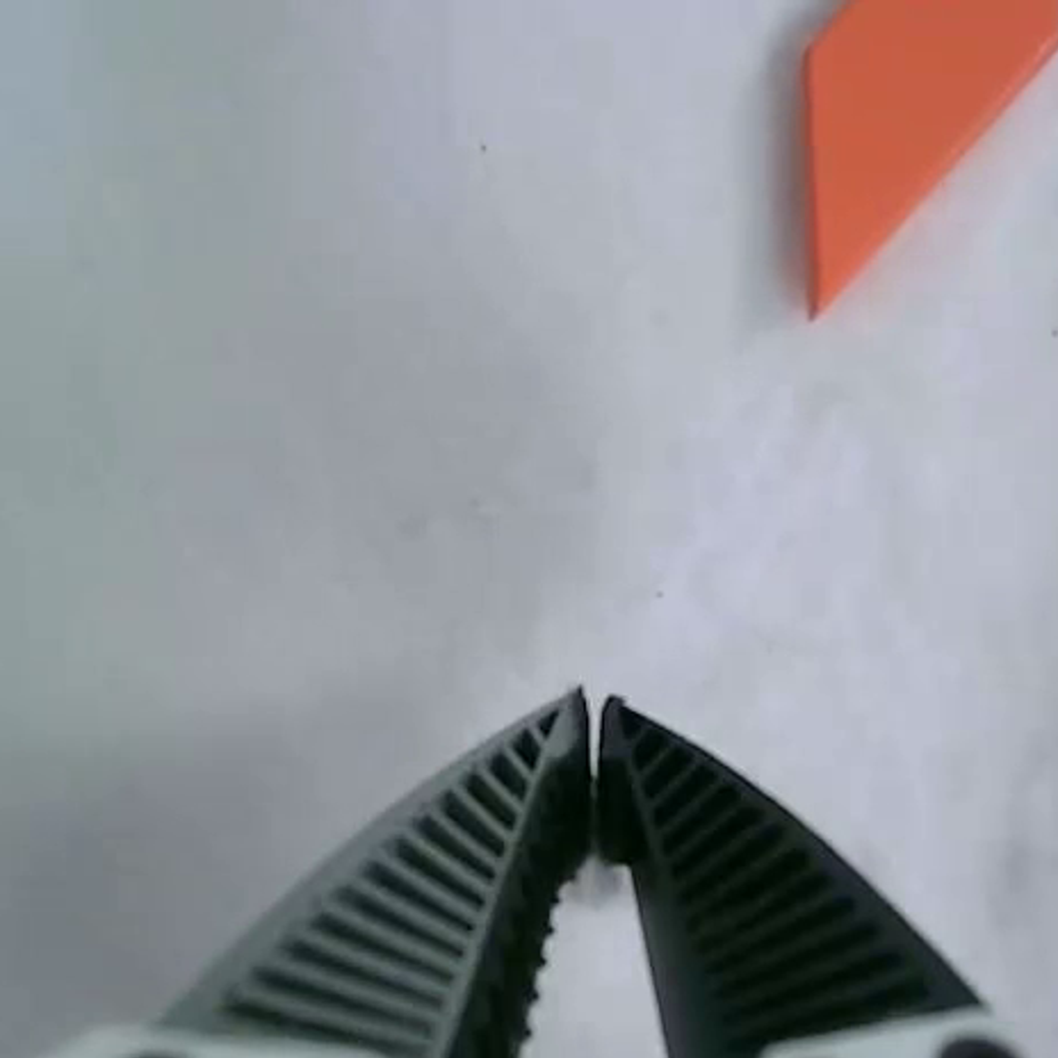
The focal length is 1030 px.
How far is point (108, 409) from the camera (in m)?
0.155
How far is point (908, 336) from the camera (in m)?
0.147
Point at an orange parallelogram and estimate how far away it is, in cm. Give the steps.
Position in the image: (924, 115)
Edge pixels: (809, 41), (952, 168)
Apparent size = √((952 − 809)² + (168 − 41)²) = 191 px
True size ≈ 2.5 cm
Distance from the camera = focal length × true size / apparent size = 1030 × 2.5 / 191 = 13.5 cm
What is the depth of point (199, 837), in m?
0.157
